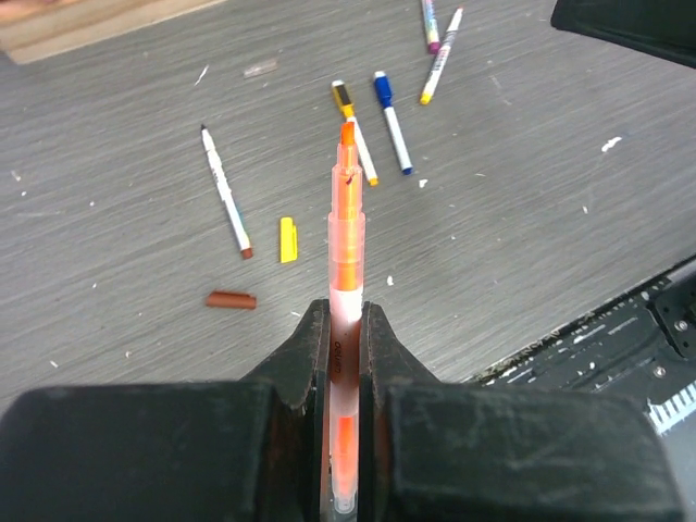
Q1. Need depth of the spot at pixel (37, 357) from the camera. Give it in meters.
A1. Approx. 0.343 m

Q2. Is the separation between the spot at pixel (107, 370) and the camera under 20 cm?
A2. No

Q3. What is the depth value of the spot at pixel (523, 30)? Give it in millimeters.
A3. Approx. 487 mm

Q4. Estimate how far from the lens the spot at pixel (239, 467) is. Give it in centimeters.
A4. Approx. 3.3 cm

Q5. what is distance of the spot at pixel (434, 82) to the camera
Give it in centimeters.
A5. Approx. 44.3 cm

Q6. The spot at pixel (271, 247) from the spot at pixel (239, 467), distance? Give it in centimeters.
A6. Approx. 36.6 cm

